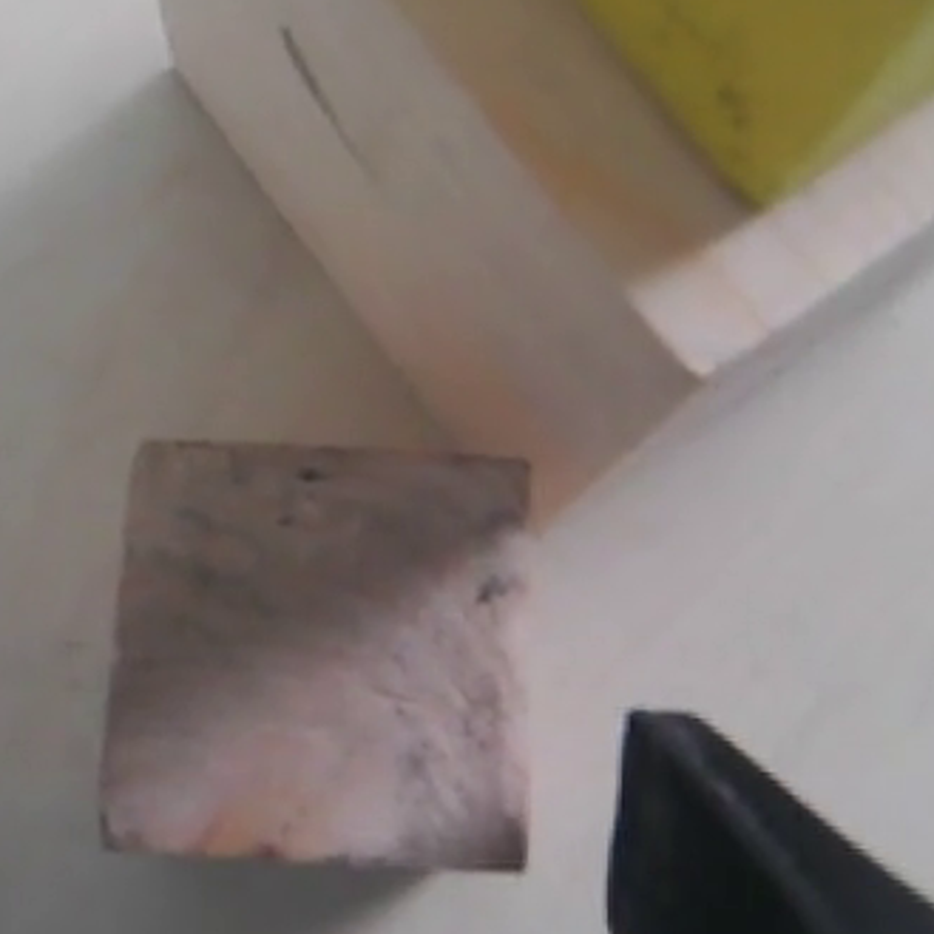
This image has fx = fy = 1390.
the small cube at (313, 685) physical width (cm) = 4
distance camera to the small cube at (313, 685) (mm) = 130
